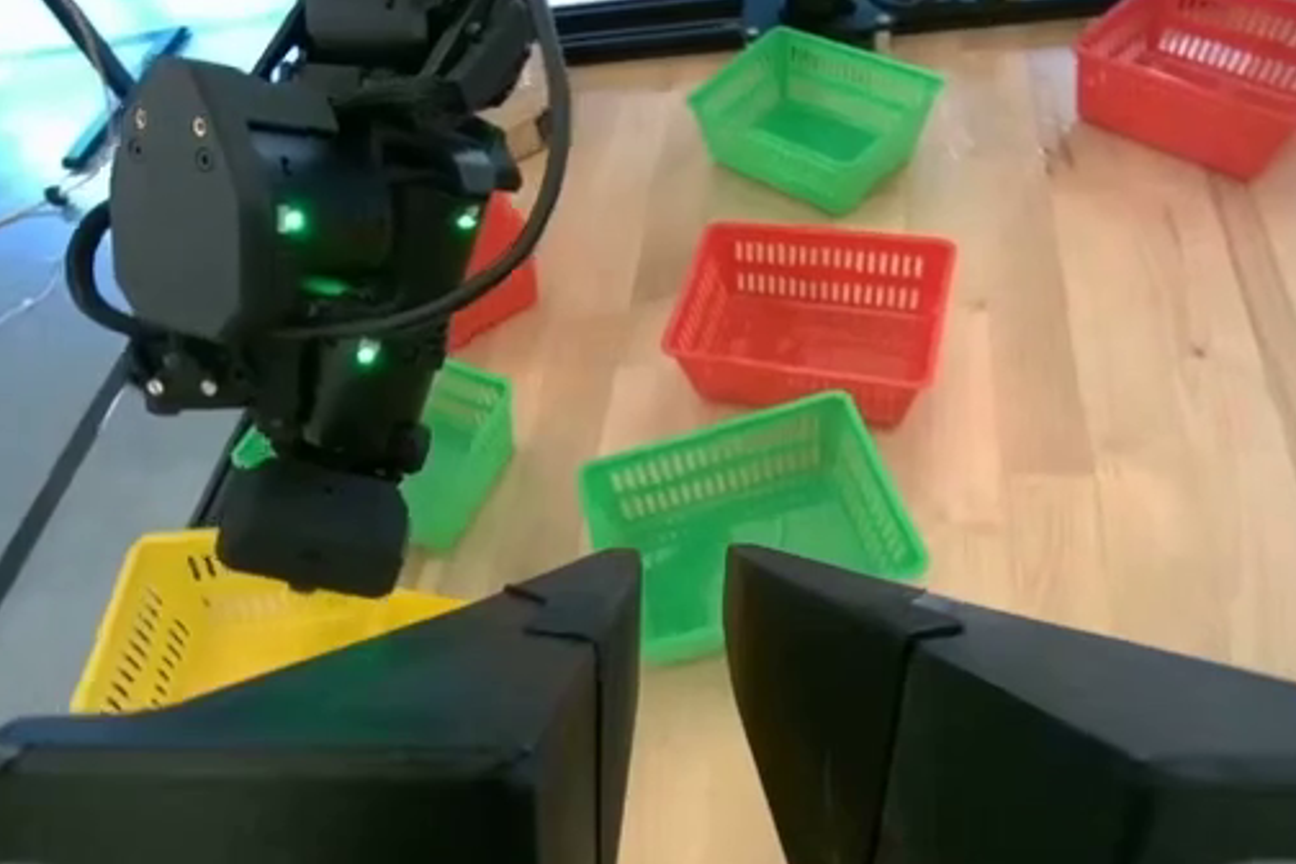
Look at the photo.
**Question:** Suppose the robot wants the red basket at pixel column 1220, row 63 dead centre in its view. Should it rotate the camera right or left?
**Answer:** right

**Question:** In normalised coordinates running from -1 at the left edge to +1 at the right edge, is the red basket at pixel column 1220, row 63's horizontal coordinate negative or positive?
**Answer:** positive

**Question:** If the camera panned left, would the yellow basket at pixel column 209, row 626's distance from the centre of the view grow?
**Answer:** no

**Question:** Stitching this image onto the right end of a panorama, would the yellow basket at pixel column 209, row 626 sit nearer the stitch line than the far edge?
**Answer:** yes

